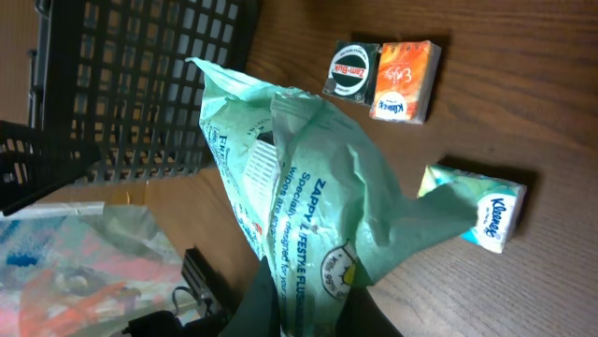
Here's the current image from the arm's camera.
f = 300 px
How far apart are the surface at (533, 151) and the surface at (189, 109) in real space, point to point? Report lengths in centimeters. Leave out the unit.
44.6
Find the distance between the surface at (560, 29) and the surface at (357, 116). Report lengths in centimeters. Leave out the unit.
18.6
What's the depth of the surface at (251, 63) in this frame? Report lengths in centimeters. Leave out the unit.
51.6
i need the depth for the surface at (193, 162)
Report lengths in centimeters. Leave out the unit.
54.2
